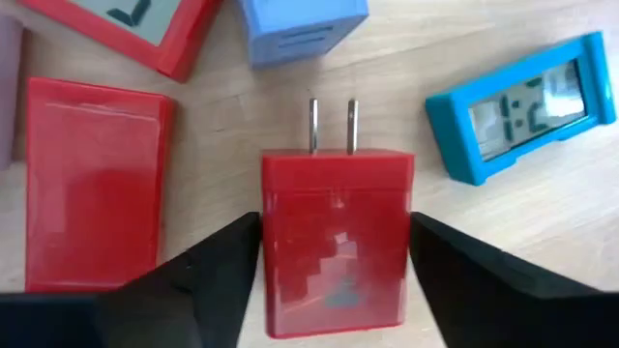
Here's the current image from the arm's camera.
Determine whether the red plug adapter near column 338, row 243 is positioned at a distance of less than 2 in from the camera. No
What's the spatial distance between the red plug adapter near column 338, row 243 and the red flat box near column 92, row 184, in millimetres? 70 mm
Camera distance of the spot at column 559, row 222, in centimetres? 13.5 cm
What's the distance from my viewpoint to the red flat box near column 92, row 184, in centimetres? 8.5 cm
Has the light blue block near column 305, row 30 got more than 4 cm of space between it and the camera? Yes
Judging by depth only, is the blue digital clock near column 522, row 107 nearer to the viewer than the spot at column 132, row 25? No
